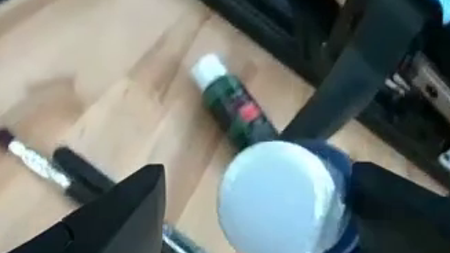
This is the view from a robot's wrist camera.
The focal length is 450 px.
Query: If the white cap at (278, 205) stays put, does the green bottle need a nudge closer to the camera or farther from the camera to meet it?
Result: closer
Query: The green bottle stays where it is. Does the white cap at (278, 205) need to move up or down in the image to get there?
Result: up
